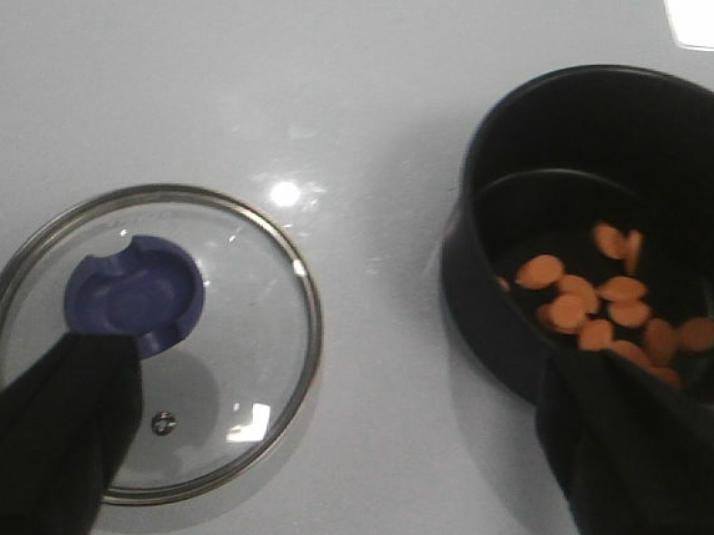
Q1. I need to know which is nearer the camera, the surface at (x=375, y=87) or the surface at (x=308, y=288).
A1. The surface at (x=308, y=288)

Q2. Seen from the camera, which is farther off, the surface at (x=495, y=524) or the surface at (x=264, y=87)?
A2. The surface at (x=264, y=87)

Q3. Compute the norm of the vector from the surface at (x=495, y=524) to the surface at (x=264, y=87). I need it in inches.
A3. Approx. 11.2 inches

